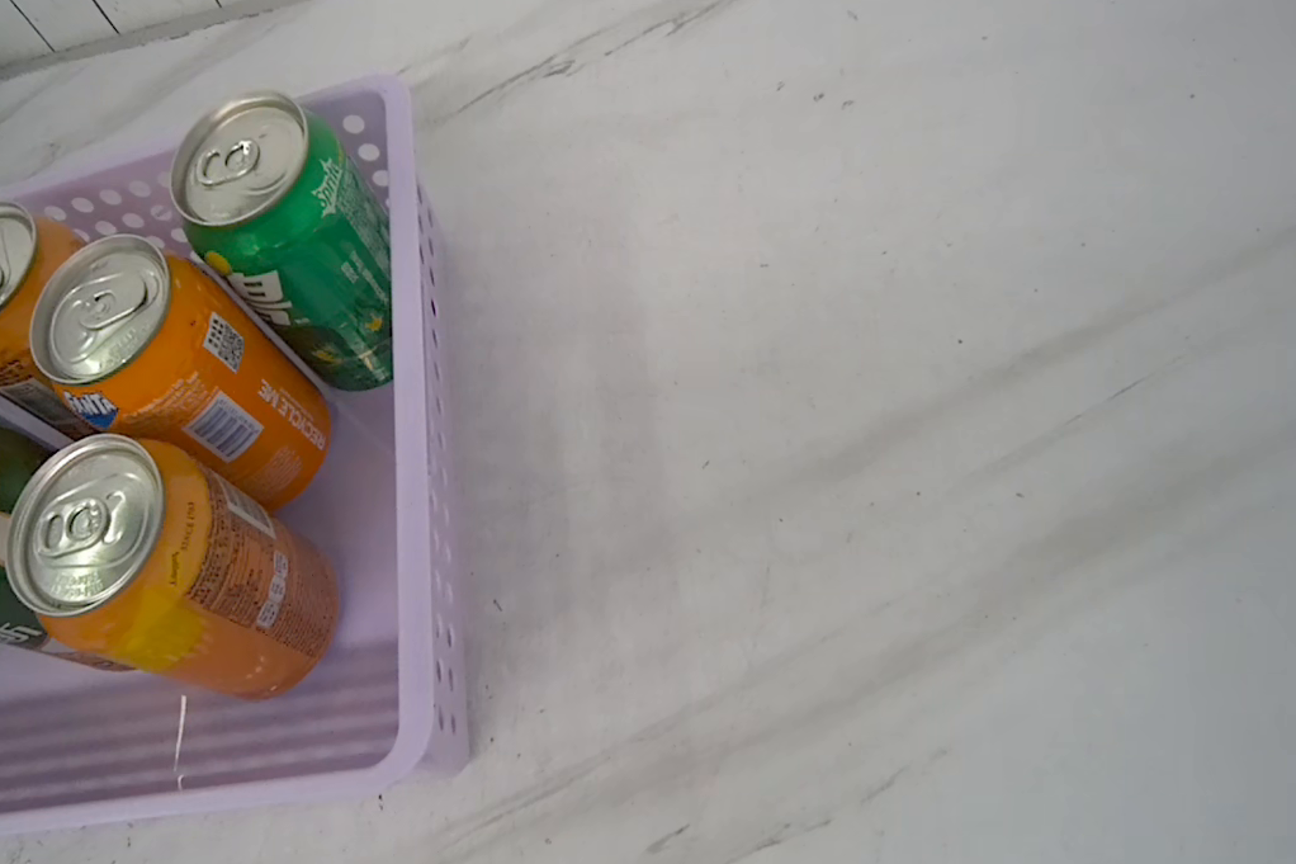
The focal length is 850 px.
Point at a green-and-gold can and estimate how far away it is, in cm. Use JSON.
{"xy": [282, 209], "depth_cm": 29.2}
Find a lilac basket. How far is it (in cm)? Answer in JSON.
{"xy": [62, 742], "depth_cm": 36.7}
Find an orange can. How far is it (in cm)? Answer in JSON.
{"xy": [155, 357], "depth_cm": 28.4}
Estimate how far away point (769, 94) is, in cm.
39.4
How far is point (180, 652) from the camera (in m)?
0.278
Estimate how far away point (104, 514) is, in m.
0.259
